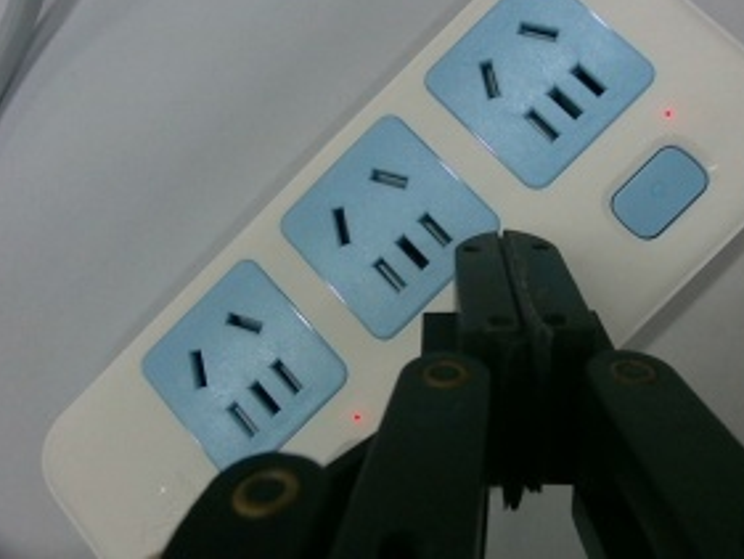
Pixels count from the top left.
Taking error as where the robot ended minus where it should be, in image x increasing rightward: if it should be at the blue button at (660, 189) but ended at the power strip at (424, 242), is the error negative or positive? negative
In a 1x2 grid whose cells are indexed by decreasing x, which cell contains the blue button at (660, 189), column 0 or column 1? column 0
